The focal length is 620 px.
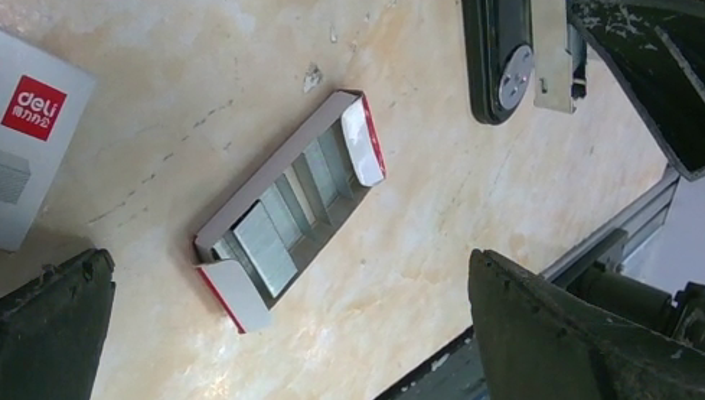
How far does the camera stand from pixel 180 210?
16.3 centimetres

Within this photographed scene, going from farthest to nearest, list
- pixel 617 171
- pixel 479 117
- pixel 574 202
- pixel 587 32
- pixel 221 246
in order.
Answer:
pixel 617 171 → pixel 574 202 → pixel 479 117 → pixel 587 32 → pixel 221 246

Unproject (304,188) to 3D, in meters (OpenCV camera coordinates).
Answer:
(-0.015, -0.004, 0.190)

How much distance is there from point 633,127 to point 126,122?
0.471 m

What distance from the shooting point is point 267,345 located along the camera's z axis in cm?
21.8

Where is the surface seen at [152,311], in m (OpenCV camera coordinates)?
(-0.055, 0.031, 0.167)

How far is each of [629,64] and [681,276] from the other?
639 mm

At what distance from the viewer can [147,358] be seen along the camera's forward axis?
17.2cm

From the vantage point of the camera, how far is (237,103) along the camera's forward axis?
6.52 inches

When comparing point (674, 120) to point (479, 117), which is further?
point (479, 117)

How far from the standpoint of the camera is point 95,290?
13.3cm

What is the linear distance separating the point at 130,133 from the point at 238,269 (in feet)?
0.161

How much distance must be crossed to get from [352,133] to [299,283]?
58 millimetres

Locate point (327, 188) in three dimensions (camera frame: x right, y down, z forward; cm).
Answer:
(-0.8, -0.4, 20.0)

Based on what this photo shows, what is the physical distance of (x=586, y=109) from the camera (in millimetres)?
410

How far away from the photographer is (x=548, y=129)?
367 mm

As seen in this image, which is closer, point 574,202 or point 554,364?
point 554,364

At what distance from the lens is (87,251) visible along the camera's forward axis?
0.445 feet

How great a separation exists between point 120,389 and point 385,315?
13.9 cm

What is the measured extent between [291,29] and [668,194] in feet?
2.253

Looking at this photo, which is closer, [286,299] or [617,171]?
[286,299]

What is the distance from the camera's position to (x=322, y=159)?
19.3cm

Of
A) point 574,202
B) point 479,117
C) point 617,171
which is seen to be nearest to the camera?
point 479,117
